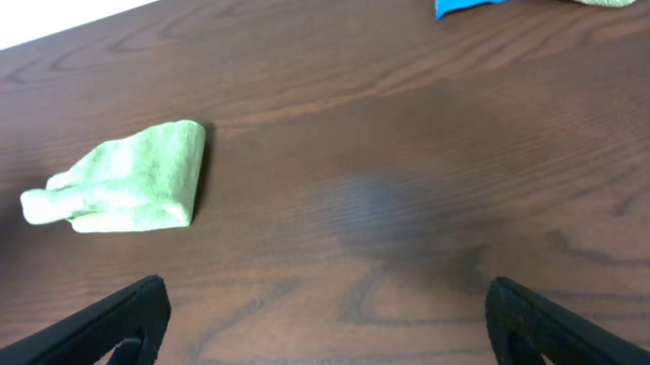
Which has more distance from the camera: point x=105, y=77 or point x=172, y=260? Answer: Point x=105, y=77
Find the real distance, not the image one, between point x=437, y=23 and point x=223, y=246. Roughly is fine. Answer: 35 cm
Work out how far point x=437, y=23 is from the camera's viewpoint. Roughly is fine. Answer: 39 cm
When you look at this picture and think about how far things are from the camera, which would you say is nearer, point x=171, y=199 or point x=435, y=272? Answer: Point x=435, y=272
